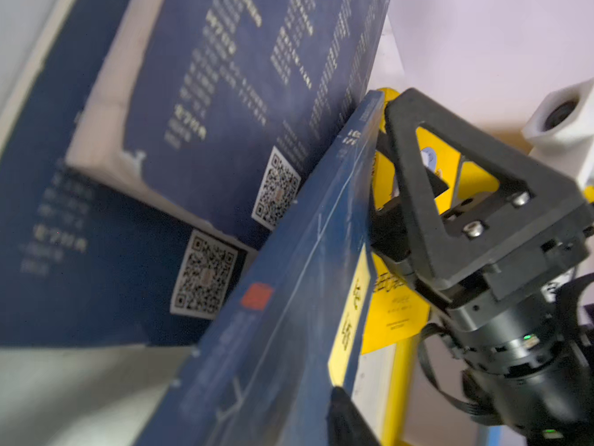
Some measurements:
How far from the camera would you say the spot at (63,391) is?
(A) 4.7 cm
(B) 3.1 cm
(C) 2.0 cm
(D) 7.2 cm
(D) 7.2 cm
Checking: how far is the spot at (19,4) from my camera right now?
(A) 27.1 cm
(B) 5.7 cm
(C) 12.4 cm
(B) 5.7 cm
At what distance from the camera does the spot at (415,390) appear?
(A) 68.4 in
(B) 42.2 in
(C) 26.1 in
(C) 26.1 in
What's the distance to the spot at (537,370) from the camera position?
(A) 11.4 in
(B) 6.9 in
(B) 6.9 in
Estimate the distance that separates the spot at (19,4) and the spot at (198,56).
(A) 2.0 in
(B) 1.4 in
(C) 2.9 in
(B) 1.4 in
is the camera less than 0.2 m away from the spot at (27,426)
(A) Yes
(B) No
(A) Yes
